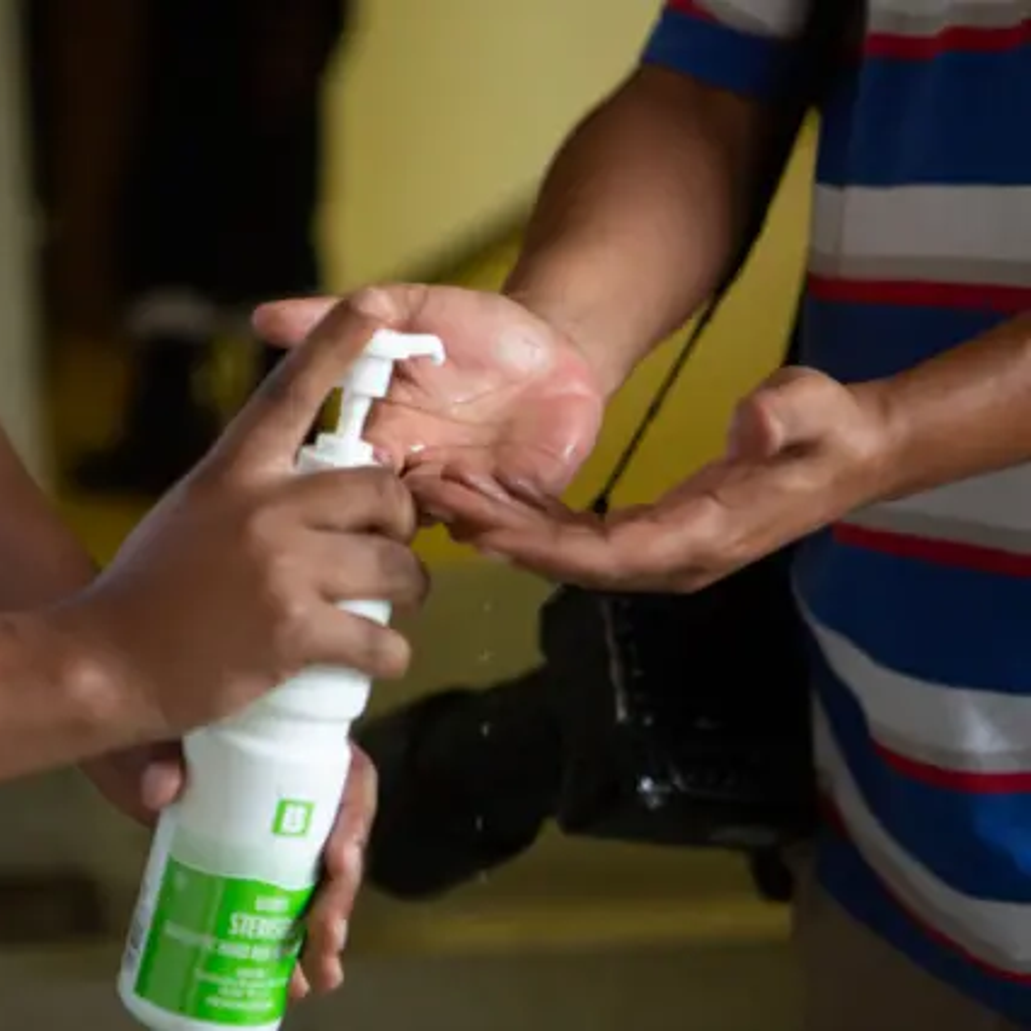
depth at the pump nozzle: 0.993 m.
